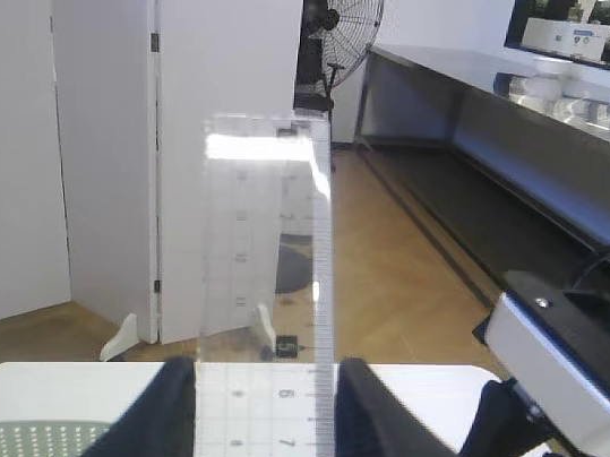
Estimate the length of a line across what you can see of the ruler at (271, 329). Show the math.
True size ≈ 2.9 cm
Endpoints: (203, 329), (333, 329)
Size in the image = 333 − 203 = 130 px
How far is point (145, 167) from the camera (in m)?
1.560
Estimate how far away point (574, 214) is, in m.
3.261
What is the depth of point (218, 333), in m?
0.122
